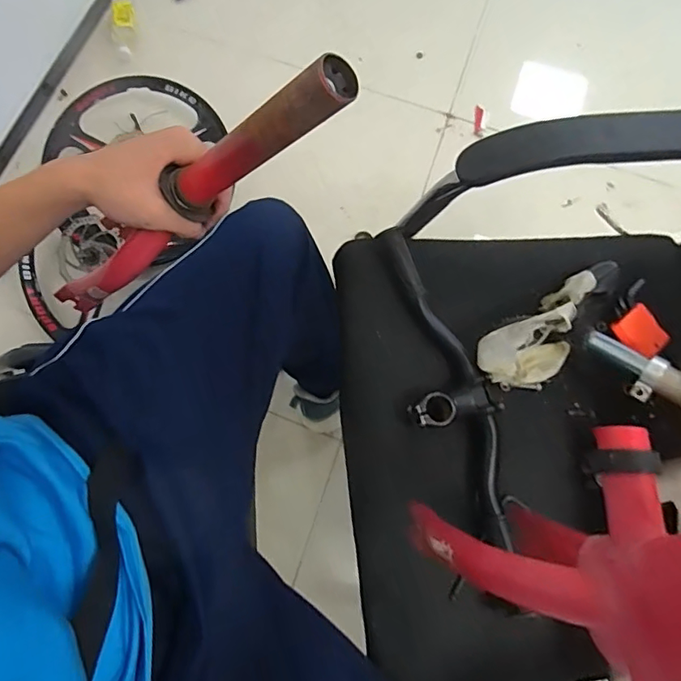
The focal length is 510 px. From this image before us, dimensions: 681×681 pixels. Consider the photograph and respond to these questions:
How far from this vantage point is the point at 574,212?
121.4cm

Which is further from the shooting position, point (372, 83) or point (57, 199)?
point (372, 83)

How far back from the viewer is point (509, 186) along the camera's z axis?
1173mm

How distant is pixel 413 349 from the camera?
0.608 m

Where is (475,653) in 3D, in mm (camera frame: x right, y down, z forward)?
(126, 299, 574)

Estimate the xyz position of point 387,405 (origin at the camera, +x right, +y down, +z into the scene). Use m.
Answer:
(0.049, 0.068, 0.610)

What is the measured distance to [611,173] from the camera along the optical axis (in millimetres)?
1191

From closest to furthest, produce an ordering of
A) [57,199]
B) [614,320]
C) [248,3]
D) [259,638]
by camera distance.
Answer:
[57,199]
[259,638]
[614,320]
[248,3]

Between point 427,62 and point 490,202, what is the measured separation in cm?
39.7

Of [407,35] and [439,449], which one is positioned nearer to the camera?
[439,449]

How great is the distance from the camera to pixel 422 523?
0.468m

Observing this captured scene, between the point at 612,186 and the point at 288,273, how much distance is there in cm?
94.7

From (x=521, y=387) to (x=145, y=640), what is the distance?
0.459 metres

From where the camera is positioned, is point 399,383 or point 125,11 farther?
point 125,11

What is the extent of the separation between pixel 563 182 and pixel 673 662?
3.581ft

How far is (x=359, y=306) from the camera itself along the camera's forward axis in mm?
631

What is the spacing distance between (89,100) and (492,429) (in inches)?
40.81

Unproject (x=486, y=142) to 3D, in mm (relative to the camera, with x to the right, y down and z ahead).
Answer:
(139, -195, 493)

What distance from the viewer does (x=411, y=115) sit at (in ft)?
3.932

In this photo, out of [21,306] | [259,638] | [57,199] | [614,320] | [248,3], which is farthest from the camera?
[248,3]

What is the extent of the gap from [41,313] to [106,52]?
26.44 inches

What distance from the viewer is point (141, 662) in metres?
0.454

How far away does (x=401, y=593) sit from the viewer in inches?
23.16
